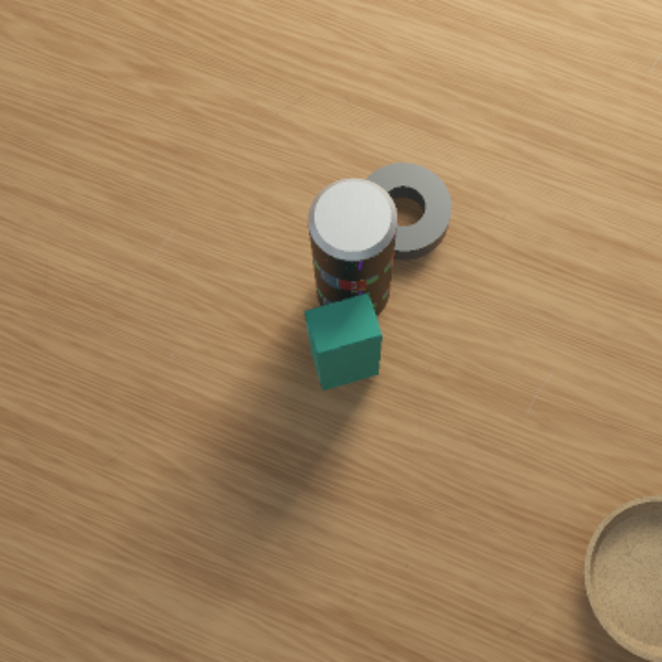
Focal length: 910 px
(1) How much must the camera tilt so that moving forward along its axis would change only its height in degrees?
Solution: 17 degrees
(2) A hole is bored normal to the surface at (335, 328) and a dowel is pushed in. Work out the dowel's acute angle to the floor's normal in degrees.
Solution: 0 degrees
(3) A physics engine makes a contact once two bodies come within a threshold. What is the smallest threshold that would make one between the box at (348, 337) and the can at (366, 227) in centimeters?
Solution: 0.9 cm
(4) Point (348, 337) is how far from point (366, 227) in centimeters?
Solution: 6.8 cm
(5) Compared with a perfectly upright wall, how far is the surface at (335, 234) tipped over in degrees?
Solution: 89 degrees
